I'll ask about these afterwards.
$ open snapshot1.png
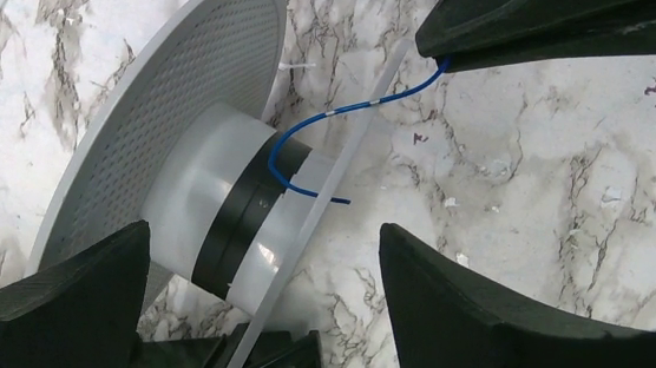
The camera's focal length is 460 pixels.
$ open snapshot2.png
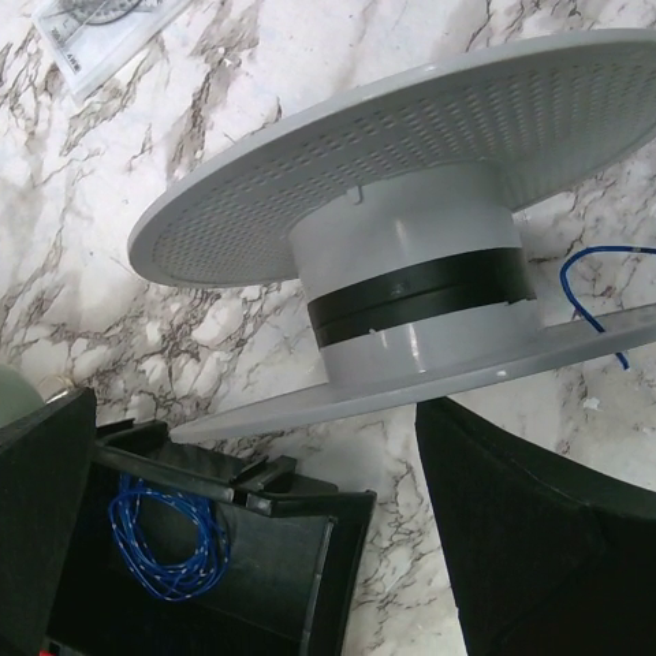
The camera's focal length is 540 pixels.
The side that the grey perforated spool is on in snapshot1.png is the left.
